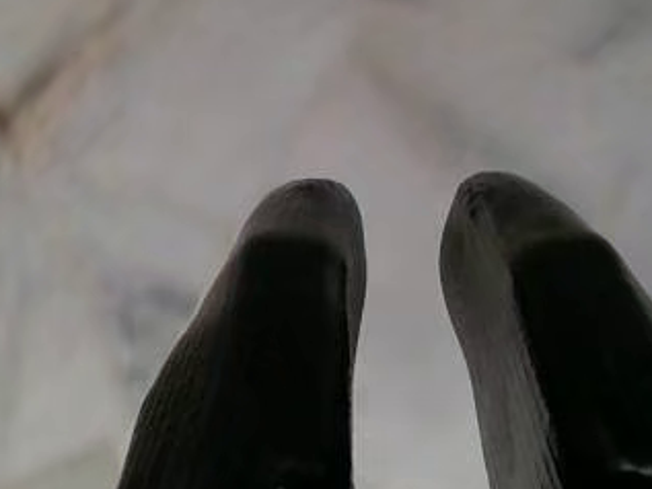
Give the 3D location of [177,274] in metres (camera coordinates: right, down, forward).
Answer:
(-0.133, 0.026, 0.766)

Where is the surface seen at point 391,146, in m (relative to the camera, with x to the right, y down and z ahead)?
(0.057, -0.084, 0.708)

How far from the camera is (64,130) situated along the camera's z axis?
0.80 meters

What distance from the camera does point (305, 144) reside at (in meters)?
0.74

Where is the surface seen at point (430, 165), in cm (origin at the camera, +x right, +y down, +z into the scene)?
(8.8, -6.7, 69.4)

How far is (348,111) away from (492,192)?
2.118 feet

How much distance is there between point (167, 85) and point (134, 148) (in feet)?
0.22

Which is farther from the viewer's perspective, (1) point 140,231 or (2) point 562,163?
(1) point 140,231

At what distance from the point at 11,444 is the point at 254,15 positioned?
468 millimetres

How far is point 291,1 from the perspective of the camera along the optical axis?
0.75 meters

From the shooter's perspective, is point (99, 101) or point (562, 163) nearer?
point (562, 163)

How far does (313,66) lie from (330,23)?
4.2cm

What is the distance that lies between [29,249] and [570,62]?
52.6 cm

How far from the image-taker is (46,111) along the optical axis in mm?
802

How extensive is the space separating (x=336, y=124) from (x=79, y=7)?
28.8 cm

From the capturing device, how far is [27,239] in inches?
31.75

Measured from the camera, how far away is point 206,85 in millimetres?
769

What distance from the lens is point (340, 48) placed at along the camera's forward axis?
2.411 ft

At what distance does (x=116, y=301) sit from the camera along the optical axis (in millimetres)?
782

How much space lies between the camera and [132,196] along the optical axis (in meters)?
0.78

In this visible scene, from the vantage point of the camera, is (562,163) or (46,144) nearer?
(562,163)
